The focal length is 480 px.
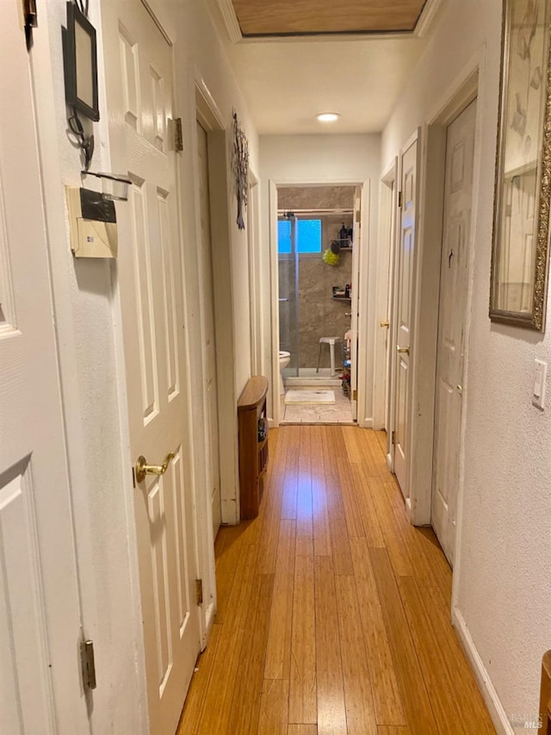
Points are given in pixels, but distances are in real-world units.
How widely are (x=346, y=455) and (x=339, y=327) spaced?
310 cm

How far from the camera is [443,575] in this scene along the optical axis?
2.30 metres

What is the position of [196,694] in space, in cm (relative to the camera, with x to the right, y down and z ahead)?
(-27, 112, 166)

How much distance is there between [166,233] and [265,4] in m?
1.34

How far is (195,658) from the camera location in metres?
1.76

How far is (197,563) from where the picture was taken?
1790 millimetres

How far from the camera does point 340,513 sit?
2.91 meters

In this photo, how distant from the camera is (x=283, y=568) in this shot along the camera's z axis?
2381mm

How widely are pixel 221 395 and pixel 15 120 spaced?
2029mm

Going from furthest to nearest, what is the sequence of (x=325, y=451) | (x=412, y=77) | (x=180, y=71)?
1. (x=325, y=451)
2. (x=412, y=77)
3. (x=180, y=71)

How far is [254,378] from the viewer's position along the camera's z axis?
11.7 feet

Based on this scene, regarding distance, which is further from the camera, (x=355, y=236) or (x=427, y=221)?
(x=355, y=236)

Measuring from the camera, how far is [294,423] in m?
4.59

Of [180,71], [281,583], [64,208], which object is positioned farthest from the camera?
[281,583]

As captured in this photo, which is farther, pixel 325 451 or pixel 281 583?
pixel 325 451

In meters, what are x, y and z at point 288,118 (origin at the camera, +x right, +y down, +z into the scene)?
(0.10, -1.84, 3.57)

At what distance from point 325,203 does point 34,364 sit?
231 inches

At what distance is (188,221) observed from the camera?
65.8 inches

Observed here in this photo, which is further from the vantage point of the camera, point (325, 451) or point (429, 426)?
point (325, 451)

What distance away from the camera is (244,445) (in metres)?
2.80

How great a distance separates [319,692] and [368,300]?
3.16 m

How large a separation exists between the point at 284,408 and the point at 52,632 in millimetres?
4315

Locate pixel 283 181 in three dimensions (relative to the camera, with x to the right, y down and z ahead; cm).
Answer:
(7, -159, 411)
